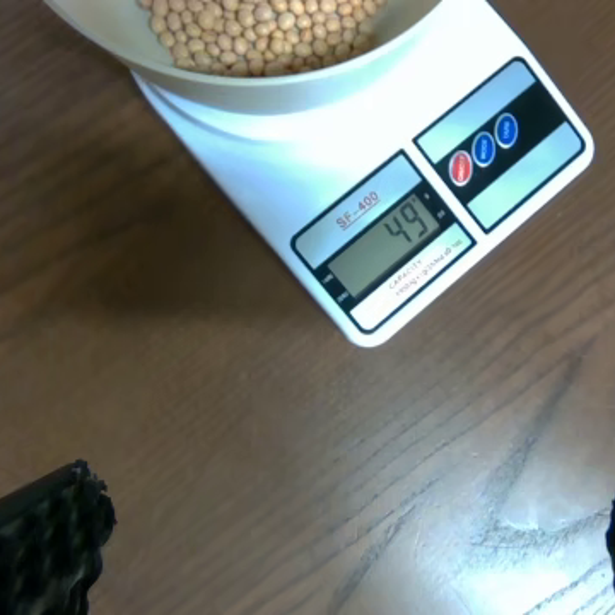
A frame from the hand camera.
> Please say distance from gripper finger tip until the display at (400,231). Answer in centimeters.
approximately 17.2 cm
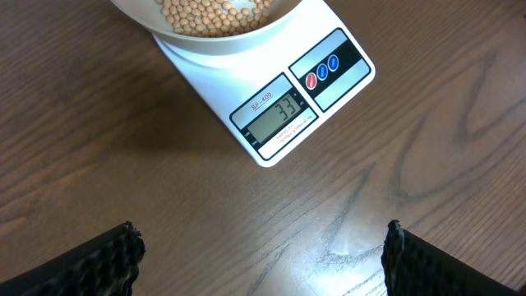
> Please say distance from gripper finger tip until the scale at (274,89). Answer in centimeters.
approximately 18.0 cm
